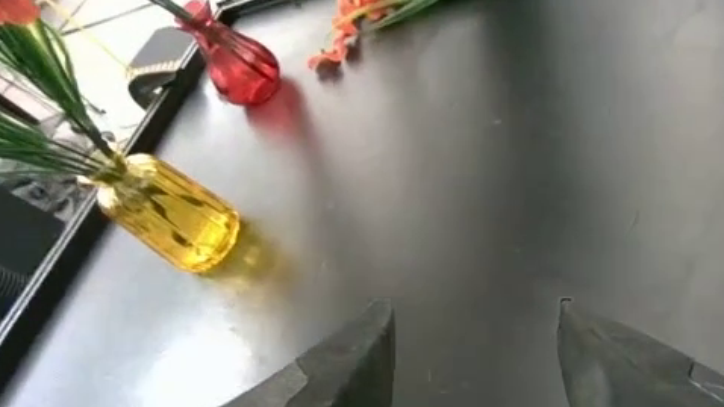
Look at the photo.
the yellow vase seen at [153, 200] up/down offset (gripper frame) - Down by 0.04 m
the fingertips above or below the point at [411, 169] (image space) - Below
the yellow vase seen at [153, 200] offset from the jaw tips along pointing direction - 0.25 m
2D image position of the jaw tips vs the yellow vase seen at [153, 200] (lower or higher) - Lower
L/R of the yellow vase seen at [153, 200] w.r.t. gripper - Left
